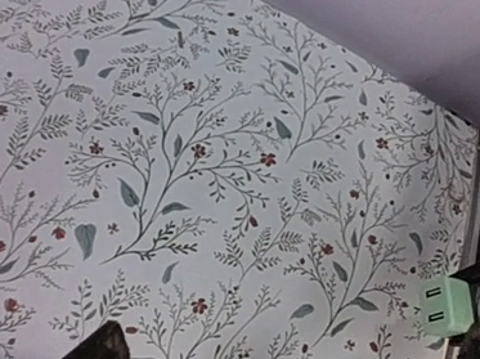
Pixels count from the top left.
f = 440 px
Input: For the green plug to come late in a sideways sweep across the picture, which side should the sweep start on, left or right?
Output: Left.
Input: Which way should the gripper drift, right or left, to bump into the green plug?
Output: Right.
